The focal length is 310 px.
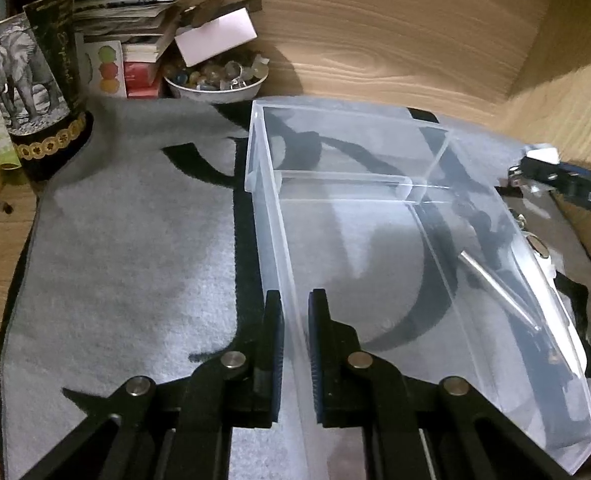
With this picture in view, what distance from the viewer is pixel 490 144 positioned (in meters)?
0.357

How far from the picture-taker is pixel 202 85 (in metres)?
0.248

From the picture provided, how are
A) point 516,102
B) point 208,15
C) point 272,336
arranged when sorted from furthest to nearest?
1. point 516,102
2. point 208,15
3. point 272,336

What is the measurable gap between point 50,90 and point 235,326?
0.194 metres

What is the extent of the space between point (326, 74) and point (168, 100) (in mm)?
210

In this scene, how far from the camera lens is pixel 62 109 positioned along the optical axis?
155 millimetres

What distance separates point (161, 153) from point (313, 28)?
231mm

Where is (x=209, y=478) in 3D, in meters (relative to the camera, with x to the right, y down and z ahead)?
(-0.016, 0.044, 0.043)

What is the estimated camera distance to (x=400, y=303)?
20.1 cm

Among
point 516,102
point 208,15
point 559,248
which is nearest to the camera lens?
point 208,15

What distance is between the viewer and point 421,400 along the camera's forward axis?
68 mm

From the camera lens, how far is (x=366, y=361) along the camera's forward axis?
0.254 ft

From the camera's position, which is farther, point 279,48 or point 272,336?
point 279,48

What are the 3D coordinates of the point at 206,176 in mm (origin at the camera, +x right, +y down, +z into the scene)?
(-70, -50, 232)

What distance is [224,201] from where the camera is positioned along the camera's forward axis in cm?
22.3

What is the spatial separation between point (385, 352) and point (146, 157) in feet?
0.748

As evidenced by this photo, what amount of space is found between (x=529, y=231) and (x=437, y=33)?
0.921 feet

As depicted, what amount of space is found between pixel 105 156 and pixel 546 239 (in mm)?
468

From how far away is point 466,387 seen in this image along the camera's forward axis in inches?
2.50

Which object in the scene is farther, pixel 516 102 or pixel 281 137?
pixel 516 102

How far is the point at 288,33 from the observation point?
0.993 feet

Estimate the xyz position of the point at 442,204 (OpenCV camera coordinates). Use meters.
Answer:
(0.123, -0.029, 0.238)

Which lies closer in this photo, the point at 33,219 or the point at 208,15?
the point at 33,219
